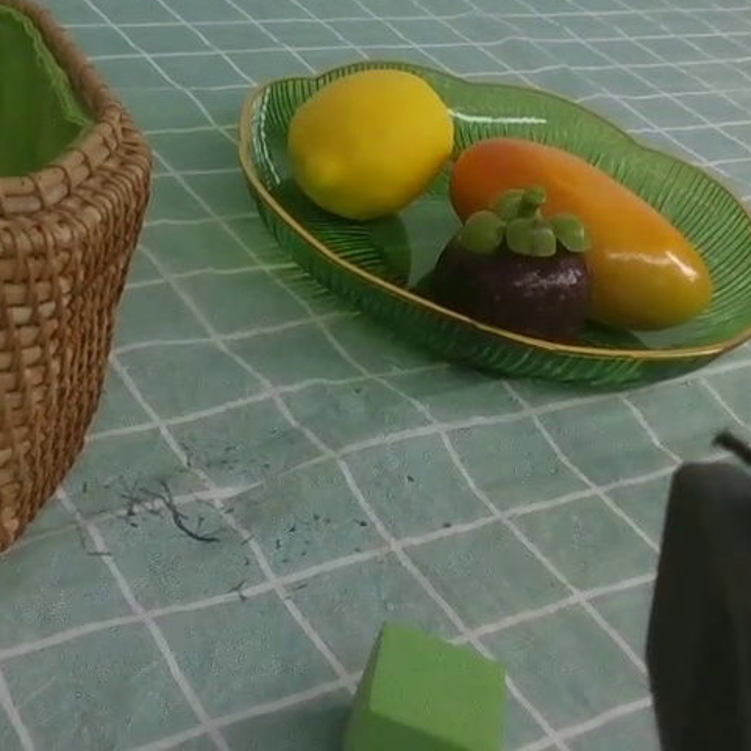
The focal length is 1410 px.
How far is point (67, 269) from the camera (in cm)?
36.2
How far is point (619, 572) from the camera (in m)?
0.463
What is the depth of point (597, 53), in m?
0.868
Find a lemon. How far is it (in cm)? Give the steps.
Location: (372, 124)
Endpoints: (304, 191), (436, 92)
Span in pixels = √((436 - 304)² + (191 - 92)²) = 165 px
Real span ≈ 7.3 cm
Distance = focal length · real span / span in pixels = 1410 · 7.3 / 165 = 62.4 cm
